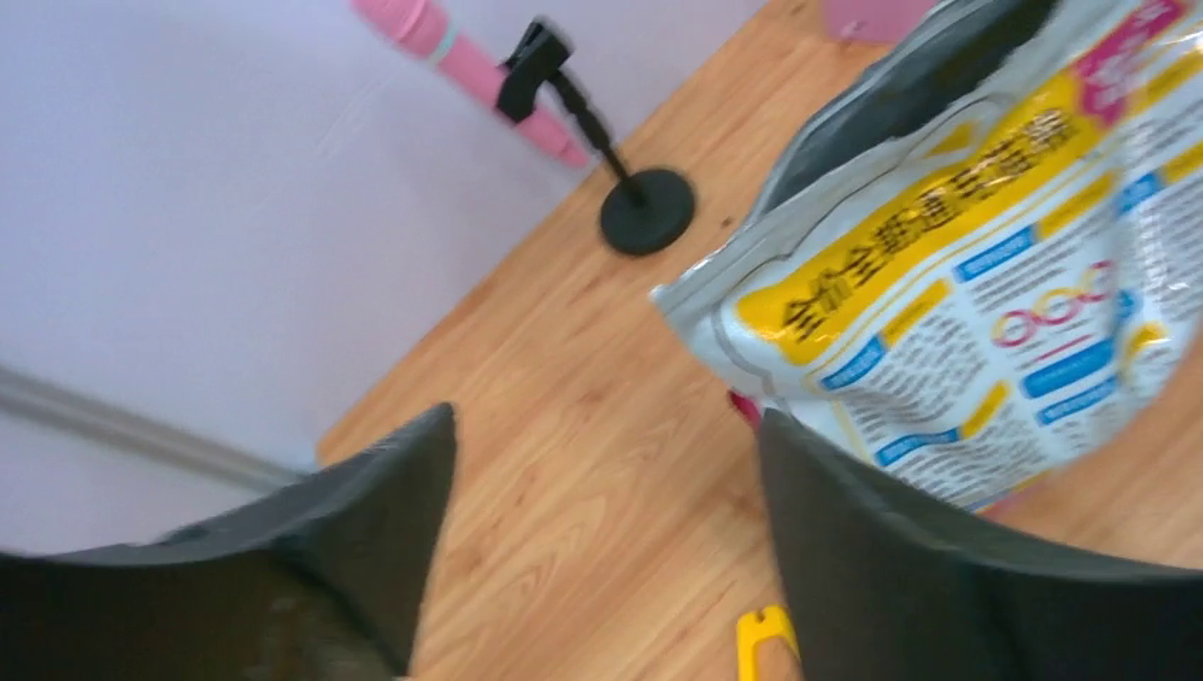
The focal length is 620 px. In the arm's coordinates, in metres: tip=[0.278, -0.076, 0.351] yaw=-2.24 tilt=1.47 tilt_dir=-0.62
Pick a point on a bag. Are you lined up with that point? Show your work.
Bag: at (945, 297)
Going straight down, the gripper lands at: (853, 619)
Gap right in the image ≈ 0.092 m
Gap up in the image ≈ 0.095 m
Image right, in the arm's axes = (cos(yaw), sin(yaw)) = (cos(-2.24), sin(-2.24)) = (-0.620, -0.784)
Image up, in the arm's axes = (-sin(yaw), cos(yaw)) = (0.784, -0.620)
Move = gap right * image right + gap up * image up = 0.092 * (-0.620, -0.784) + 0.095 * (0.784, -0.620) = (0.017, -0.131) m
Goal = tip + move = (0.278, -0.076) + (0.017, -0.131) = (0.295, -0.207) m
Length of the move = sqrt(0.017^2 + (-0.131)^2) = 0.132 m
Lined up (within 0.02 m)? 0.132 >= 0.02, so no
